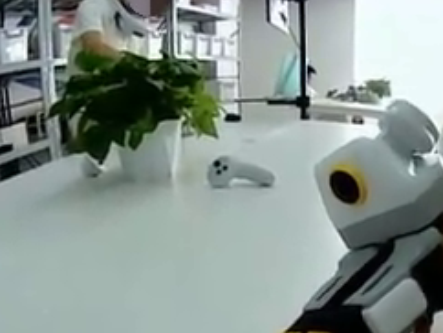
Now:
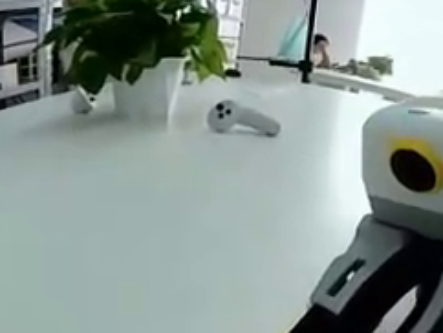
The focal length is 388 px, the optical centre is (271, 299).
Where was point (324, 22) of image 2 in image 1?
[317, 53]
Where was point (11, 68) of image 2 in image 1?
[20, 128]
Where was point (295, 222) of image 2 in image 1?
[284, 268]
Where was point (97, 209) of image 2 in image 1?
[113, 272]
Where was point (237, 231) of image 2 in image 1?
[232, 282]
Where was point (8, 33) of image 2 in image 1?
[13, 93]
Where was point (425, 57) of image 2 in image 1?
[422, 74]
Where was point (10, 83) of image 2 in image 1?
[20, 142]
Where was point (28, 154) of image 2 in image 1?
[47, 222]
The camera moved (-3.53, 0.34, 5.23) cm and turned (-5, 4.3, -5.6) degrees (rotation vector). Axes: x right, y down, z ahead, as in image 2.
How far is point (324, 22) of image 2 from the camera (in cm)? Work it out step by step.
Match in image 1: (317, 53)
Lens distortion: too large to triangulate
Estimated depth: about 404.1 cm
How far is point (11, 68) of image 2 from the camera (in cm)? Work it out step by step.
Match in image 1: (20, 128)
Lens distortion: too large to triangulate
Estimated depth: about 172.5 cm
